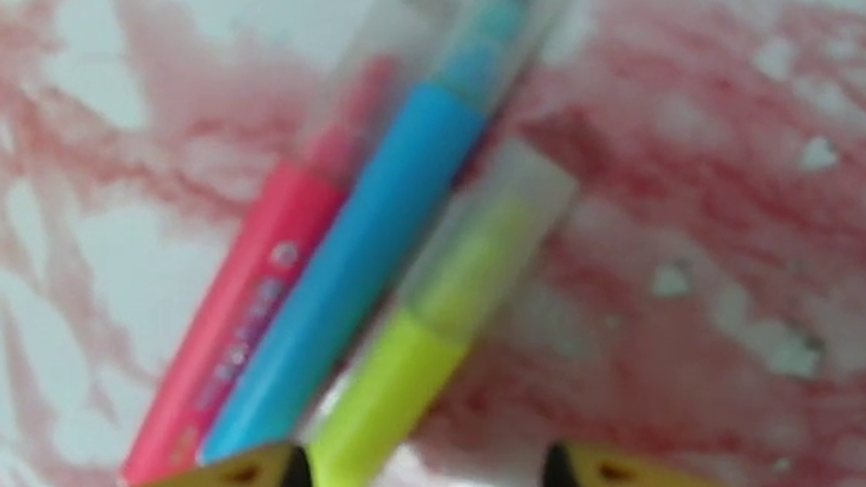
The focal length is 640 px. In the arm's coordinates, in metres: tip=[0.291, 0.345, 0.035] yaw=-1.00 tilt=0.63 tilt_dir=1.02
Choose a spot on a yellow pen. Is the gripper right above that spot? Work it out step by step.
Yellow pen: pixel (415, 360)
Where the gripper would land: (490, 427)
Error right in the image ≈ -0.010 m
Error up in the image ≈ 0.017 m
Image right, in the arm's axes = (cos(yaw), sin(yaw)) = (cos(-1.00), sin(-1.00)) = (0.540, -0.841)
Image up, in the arm's axes = (-sin(yaw), cos(yaw)) = (0.841, 0.540)
Move = error right × image right + error up × image up = -0.010 × (0.540, -0.841) + 0.017 × (0.841, 0.540) = (0.009, 0.018) m
Target = tip + move = (0.291, 0.345) + (0.009, 0.018) = (0.300, 0.363) m
Length of the move = √(0.009² + 0.018²) = 0.02012 m
Lined up (within 0.02 m)? 0.02012 ≥ 0.02, so no
